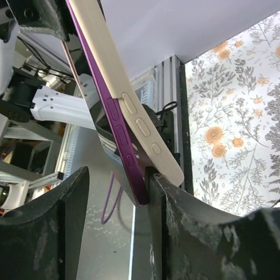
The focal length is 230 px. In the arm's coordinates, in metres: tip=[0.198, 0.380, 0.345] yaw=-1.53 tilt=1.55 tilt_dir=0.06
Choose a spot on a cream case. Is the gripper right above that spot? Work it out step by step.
Cream case: at (139, 125)
Going straight down, the gripper lands at: (267, 255)
Error right in the image ≈ 0.039 m, ignoring height (the point only appears left of the landing spot because of the viewpoint)
Error up in the image ≈ 0.000 m
Image right, in the arm's axes = (cos(yaw), sin(yaw)) = (cos(-1.53), sin(-1.53)) = (0.041, -0.999)
Image up, in the arm's axes = (-sin(yaw), cos(yaw)) = (0.999, 0.041)
Move = error right * image right + error up * image up = 0.039 * (0.041, -0.999) + 0.000 * (0.999, 0.041) = (0.002, -0.039) m
New position = tip + move = (0.198, 0.380) + (0.002, -0.039) = (0.200, 0.341) m
Distance to move = sqrt(0.002^2 + (-0.039)^2) = 0.039 m
Lined up (within 0.02 m)? 0.039 >= 0.02, so no
